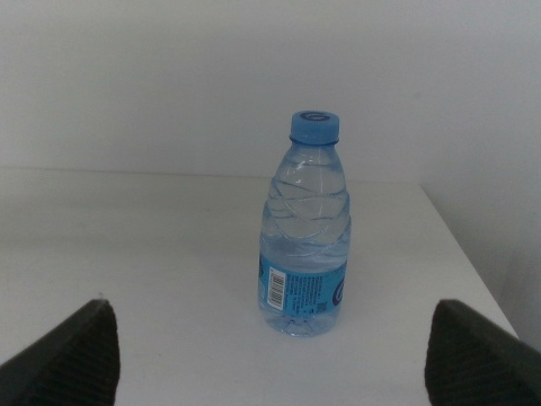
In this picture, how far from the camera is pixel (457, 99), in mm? About 601 mm from the camera.
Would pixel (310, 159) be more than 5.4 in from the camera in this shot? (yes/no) Yes
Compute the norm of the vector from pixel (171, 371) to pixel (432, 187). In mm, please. That's roughly 432 mm.
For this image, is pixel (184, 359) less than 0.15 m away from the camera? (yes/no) No
